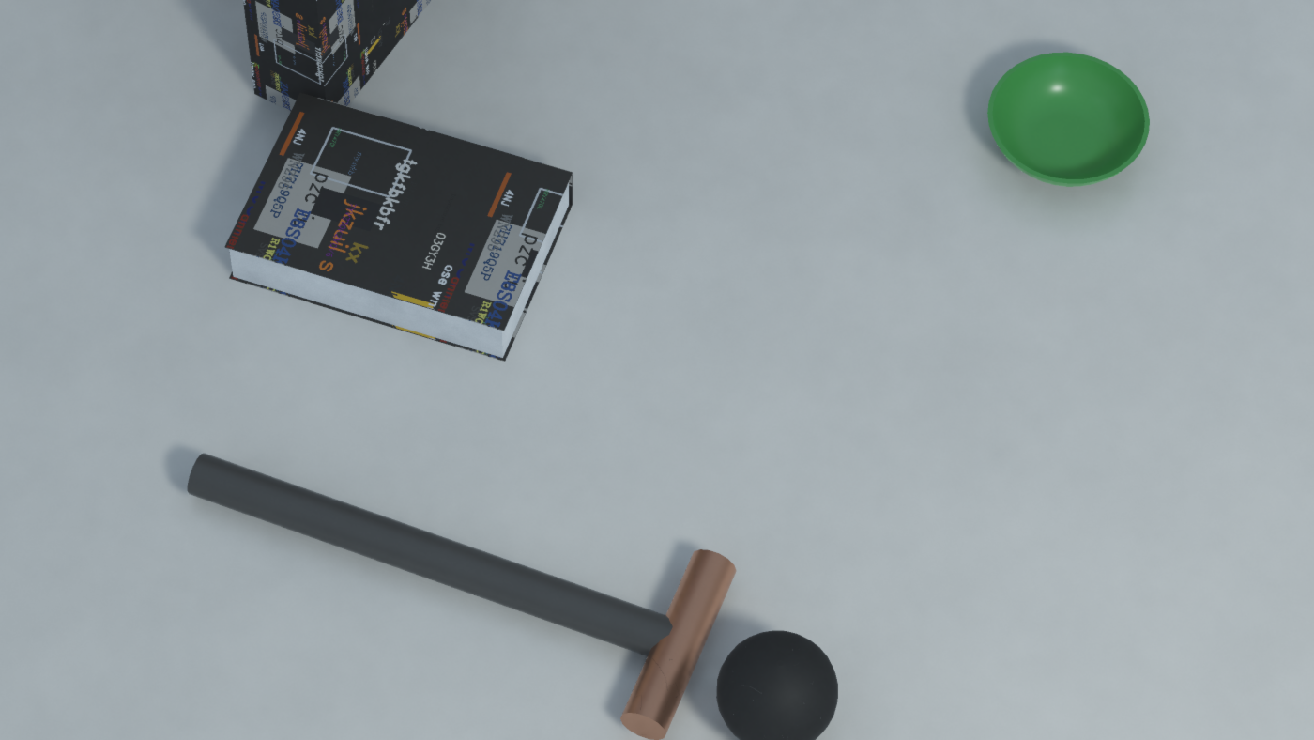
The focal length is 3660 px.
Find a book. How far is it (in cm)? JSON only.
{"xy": [401, 225], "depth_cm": 215.5}
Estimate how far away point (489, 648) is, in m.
2.046
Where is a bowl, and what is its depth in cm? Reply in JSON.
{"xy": [1068, 118], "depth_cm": 224.3}
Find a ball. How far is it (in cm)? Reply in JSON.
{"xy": [777, 688], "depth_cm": 196.5}
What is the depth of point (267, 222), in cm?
215.5
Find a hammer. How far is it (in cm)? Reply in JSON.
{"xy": [500, 580], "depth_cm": 204.1}
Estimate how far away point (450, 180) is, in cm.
217.3
